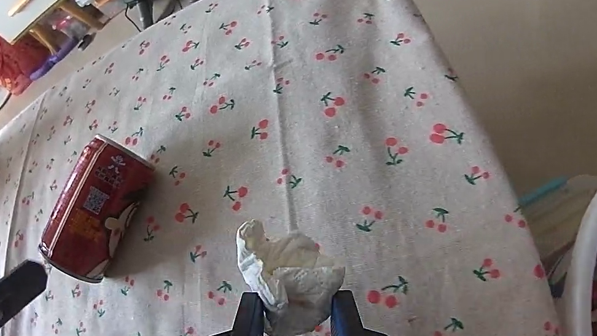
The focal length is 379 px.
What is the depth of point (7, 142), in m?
0.376
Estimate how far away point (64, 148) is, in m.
0.313
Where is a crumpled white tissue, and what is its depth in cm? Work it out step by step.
Location: (290, 279)
Opposite edges: (251, 288), (326, 256)
Apparent size = √((326 - 251)² + (288 - 256)²) = 82 px
Physical size ≈ 2.7 cm
Depth = focal length × physical size / apparent size = 379 × 2.7 / 82 = 12.5 cm
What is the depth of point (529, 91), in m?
0.493
